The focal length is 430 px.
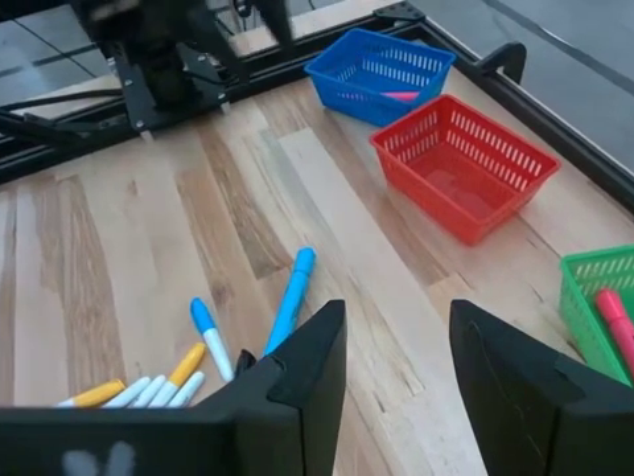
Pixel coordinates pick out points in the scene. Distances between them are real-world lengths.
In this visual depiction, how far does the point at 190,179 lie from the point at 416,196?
0.266m

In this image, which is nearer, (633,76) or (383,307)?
(383,307)

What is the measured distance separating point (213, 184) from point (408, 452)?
350mm

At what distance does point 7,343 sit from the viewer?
41.6cm

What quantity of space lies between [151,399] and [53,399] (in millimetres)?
91

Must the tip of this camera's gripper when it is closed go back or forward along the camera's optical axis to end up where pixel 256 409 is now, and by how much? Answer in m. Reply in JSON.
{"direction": "back", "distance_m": 0.050}

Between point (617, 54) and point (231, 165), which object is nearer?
point (231, 165)

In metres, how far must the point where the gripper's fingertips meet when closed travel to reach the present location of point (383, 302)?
0.280

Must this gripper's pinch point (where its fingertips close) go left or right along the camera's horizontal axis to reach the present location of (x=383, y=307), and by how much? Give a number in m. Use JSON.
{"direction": "right", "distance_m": 0.040}

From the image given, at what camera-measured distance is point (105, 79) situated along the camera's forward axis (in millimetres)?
674

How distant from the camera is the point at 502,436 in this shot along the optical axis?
73 mm

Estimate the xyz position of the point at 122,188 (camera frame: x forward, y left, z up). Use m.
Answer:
(0.524, 0.227, 0.058)

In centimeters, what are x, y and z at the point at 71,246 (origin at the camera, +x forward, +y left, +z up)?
(47.8, 25.8, -0.9)

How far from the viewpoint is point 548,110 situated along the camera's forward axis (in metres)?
0.476

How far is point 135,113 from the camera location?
56.9 cm

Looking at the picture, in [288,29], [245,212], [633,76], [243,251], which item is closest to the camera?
[288,29]

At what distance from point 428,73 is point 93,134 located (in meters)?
0.430

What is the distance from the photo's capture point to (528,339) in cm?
7.7

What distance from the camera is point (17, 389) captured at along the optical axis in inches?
15.21

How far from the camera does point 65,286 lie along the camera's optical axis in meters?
0.447

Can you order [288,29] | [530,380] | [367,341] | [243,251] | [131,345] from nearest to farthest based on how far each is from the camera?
1. [530,380]
2. [288,29]
3. [367,341]
4. [131,345]
5. [243,251]

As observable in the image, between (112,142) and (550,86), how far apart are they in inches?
76.88

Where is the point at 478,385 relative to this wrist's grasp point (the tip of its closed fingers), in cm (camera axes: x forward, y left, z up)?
(-2.5, -1.2, -1.0)

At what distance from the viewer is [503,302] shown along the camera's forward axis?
363 millimetres

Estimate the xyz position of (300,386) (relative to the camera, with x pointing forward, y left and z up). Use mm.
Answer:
(64, 2, -22)

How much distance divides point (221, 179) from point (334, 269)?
18.9 centimetres

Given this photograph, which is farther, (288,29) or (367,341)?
(367,341)
